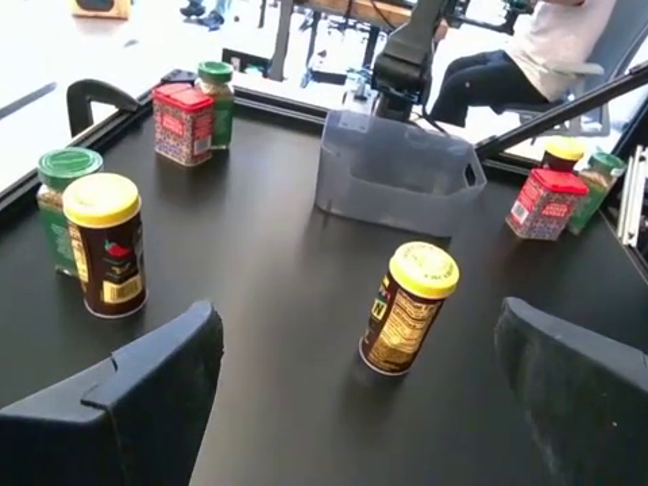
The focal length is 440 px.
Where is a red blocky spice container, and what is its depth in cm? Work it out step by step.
Pixel: (552, 193)
Endpoints: (527, 238), (565, 172)
Apparent size = sqrt((565 - 527)**2 + (238 - 172)**2) = 76 px
Real size ~ 10.7 cm
Depth = focal length * real size / apparent size = 440 * 10.7 / 76 = 61.9 cm
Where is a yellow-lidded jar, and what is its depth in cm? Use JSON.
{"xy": [420, 278], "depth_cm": 32.4}
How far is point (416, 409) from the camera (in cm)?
38.8
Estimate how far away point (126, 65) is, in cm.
301.1
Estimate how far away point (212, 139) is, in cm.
67.1
